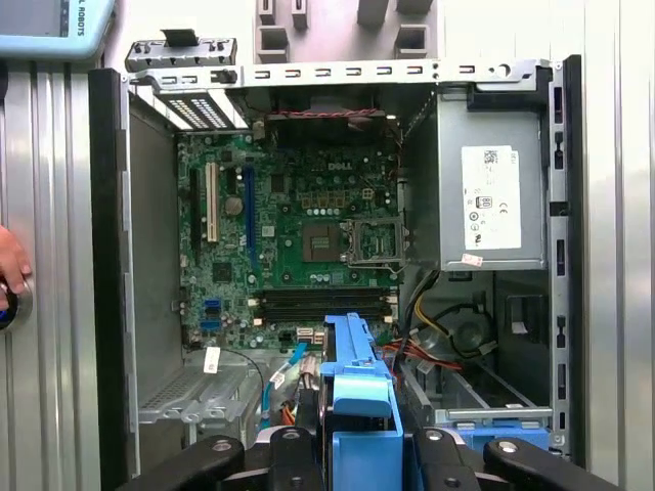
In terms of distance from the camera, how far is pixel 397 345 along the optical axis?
41.9 cm

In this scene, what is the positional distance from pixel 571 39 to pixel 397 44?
0.203 meters

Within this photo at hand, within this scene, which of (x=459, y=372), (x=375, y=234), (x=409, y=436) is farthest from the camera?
(x=375, y=234)

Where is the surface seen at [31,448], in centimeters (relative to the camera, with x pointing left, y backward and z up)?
(35.2, -47.6, -23.5)

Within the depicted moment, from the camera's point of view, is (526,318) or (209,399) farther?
(209,399)

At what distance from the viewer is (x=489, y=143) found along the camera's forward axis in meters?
0.303

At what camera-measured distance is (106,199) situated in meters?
0.294

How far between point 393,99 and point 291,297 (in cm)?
23.0

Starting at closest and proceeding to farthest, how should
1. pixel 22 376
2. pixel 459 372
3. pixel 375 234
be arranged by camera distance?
pixel 459 372
pixel 375 234
pixel 22 376

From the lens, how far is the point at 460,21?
45.8 centimetres

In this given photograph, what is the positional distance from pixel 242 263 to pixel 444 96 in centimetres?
26.7

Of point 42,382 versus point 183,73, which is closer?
point 183,73

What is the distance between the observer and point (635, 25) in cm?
45.4

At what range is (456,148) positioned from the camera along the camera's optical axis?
30.4 centimetres

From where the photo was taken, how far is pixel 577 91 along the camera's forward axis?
0.942 ft

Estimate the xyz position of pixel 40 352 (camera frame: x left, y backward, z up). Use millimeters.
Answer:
(340, -475, -120)

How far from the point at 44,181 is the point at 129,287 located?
272 mm

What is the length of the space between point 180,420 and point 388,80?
0.302 m

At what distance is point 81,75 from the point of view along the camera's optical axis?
463 millimetres

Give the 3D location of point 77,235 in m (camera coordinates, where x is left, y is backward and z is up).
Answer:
(0.293, -0.470, 0.018)

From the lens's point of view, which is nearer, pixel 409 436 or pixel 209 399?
pixel 409 436

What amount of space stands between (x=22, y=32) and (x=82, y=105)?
88 millimetres

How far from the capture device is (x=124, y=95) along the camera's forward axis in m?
0.298
